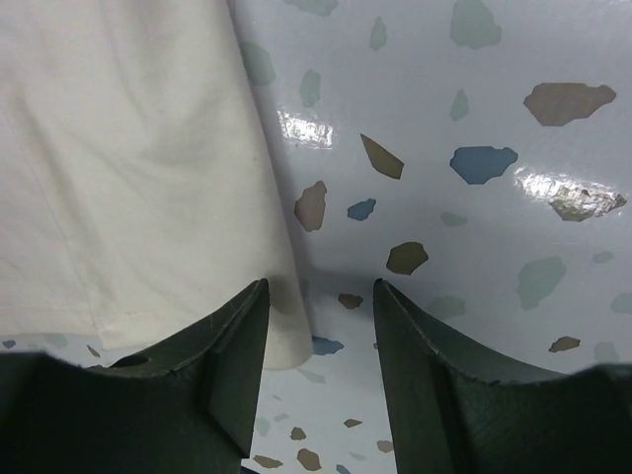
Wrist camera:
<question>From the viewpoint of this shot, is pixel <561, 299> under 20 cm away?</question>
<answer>Yes.</answer>
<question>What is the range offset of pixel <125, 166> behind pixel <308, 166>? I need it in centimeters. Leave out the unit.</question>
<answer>2.5</answer>
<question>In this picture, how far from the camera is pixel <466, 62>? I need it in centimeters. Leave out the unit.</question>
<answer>10.8</answer>
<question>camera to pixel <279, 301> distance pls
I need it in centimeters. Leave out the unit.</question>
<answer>15.8</answer>
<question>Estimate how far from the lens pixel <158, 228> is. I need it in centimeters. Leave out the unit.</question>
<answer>17.3</answer>
